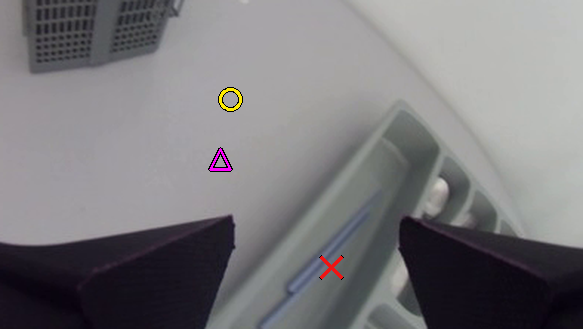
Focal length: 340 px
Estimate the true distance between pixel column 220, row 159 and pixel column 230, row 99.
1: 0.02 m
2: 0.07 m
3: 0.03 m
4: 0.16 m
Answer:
2
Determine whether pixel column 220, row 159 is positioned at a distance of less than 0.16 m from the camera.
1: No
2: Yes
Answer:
1
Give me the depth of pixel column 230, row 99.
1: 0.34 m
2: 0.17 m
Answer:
1
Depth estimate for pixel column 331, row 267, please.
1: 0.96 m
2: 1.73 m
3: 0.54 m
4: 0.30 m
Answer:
4
